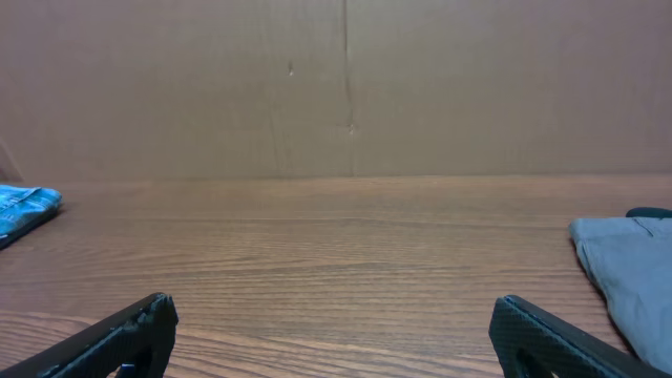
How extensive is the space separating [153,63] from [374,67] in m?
0.410

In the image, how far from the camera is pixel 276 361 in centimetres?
29.9

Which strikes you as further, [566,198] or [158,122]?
[158,122]

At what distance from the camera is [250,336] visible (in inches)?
12.89

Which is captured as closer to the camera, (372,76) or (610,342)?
(610,342)

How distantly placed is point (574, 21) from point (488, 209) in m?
0.296

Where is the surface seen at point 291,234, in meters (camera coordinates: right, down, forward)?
(-0.059, 0.067, 0.486)

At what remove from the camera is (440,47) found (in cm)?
53.2

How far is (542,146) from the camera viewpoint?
56.4cm

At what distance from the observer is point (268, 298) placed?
1.220 feet

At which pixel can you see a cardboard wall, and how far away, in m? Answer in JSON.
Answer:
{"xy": [336, 84], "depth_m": 0.587}

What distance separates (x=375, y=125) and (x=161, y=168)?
0.468m

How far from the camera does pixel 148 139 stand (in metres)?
0.706

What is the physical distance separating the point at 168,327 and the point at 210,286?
33.3cm

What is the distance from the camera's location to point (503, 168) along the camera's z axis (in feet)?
1.942

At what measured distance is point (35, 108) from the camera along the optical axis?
0.726 meters

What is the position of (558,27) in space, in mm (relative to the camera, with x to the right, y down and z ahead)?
(328, -232, 490)

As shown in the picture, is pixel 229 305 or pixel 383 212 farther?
pixel 383 212
